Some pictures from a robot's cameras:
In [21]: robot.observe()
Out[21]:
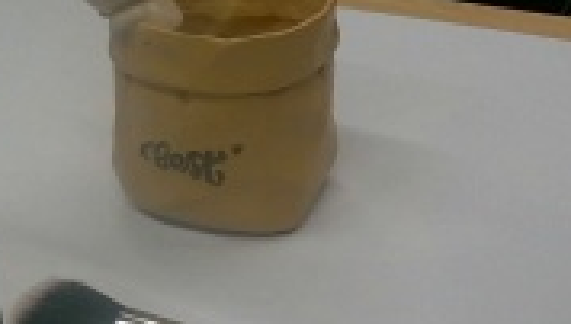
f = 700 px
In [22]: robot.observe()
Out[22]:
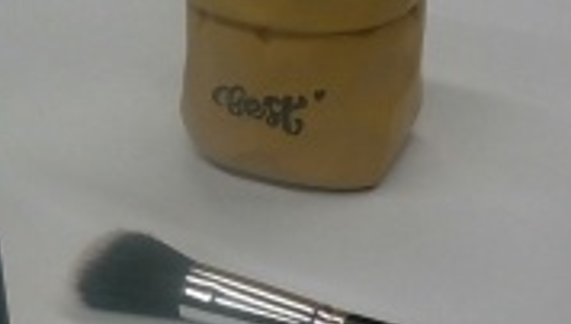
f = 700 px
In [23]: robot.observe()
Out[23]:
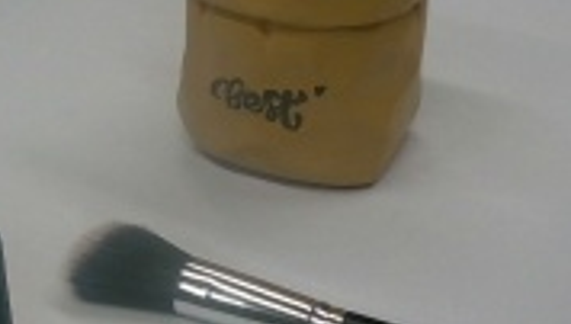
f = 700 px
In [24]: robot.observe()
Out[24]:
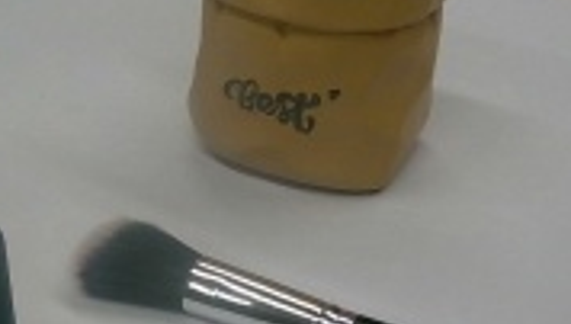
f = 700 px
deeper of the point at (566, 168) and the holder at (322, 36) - The point at (566, 168)
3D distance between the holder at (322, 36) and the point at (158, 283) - 0.082 m
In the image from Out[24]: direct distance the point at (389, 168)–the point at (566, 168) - 0.069 m
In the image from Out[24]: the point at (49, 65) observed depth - 0.313 m
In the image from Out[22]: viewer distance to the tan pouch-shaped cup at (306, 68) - 0.207 m
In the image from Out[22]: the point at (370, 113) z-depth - 0.218 m
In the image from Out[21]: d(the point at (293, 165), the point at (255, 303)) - 0.049 m
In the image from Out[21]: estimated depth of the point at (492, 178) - 0.282 m
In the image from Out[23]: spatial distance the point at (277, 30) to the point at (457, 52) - 0.142 m
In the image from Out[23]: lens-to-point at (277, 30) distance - 0.201 m
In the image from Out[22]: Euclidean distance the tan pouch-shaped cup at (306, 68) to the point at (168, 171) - 0.073 m
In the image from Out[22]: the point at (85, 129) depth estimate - 0.280 m
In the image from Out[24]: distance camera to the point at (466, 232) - 0.218 m
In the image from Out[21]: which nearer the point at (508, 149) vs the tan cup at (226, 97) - The tan cup at (226, 97)
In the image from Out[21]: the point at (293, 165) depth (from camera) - 0.239 m
